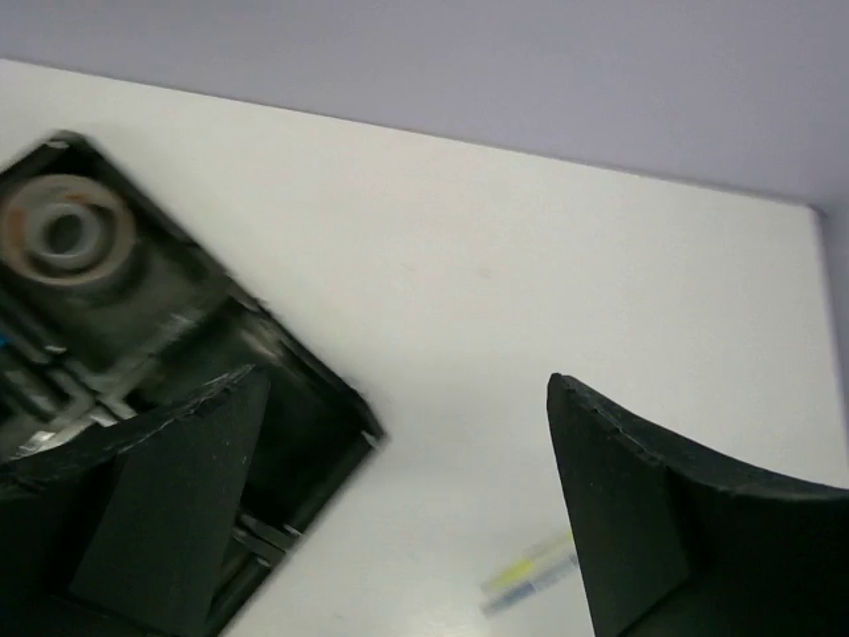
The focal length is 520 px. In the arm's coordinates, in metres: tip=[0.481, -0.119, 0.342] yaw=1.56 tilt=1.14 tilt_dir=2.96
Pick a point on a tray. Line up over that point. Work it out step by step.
Tray: at (272, 333)
Spot straight below the gripper: (287, 420)
Offset right in the picture ~ -0.022 m
Offset up in the picture ~ 0.060 m
Picture right, in the arm's axes = (cos(yaw), sin(yaw)) = (cos(1.56), sin(1.56)) = (0.011, 1.000)
Picture up, in the arm's axes = (-sin(yaw), cos(yaw)) = (-1.000, 0.011)
Move = offset right * picture right + offset up * picture up = -0.022 * (0.011, 1.000) + 0.060 * (-1.000, 0.011) = (-0.060, -0.021) m
Target = tip + move = (0.481, -0.119) + (-0.060, -0.021) = (0.421, -0.140) m
Length of the move = sqrt((-0.060)**2 + (-0.021)**2) = 0.064 m
Lined up before the move (within 0.02 m)? 0.064 >= 0.02, so no
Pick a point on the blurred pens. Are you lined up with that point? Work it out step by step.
Blurred pens: at (519, 591)
Spot straight below the gripper: (287, 420)
Offset right in the picture ~ 0.225 m
Offset up in the picture ~ -0.156 m
Picture right, in the arm's axes = (cos(yaw), sin(yaw)) = (cos(1.56), sin(1.56)) = (0.011, 1.000)
Picture up, in the arm's axes = (-sin(yaw), cos(yaw)) = (-1.000, 0.011)
Move = offset right * picture right + offset up * picture up = 0.225 * (0.011, 1.000) + (-0.156) * (-1.000, 0.011) = (0.158, 0.223) m
Target = tip + move = (0.481, -0.119) + (0.158, 0.223) = (0.639, 0.104) m
Length of the move = sqrt(0.158**2 + 0.223**2) = 0.273 m
Lined up (within 0.02 m)? 0.273 >= 0.02, so no
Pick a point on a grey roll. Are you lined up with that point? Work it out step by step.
Grey roll: at (61, 235)
Spot straight below the gripper: (287, 420)
Offset right in the picture ~ -0.178 m
Offset up in the picture ~ 0.131 m
Picture right, in the arm's axes = (cos(yaw), sin(yaw)) = (cos(1.56), sin(1.56)) = (0.011, 1.000)
Picture up, in the arm's axes = (-sin(yaw), cos(yaw)) = (-1.000, 0.011)
Move = offset right * picture right + offset up * picture up = -0.178 * (0.011, 1.000) + 0.131 * (-1.000, 0.011) = (-0.133, -0.177) m
Target = tip + move = (0.481, -0.119) + (-0.133, -0.177) = (0.348, -0.296) m
Length of the move = sqrt((-0.133)**2 + (-0.177)**2) = 0.221 m
Lined up (within 0.02 m)? 0.221 >= 0.02, so no
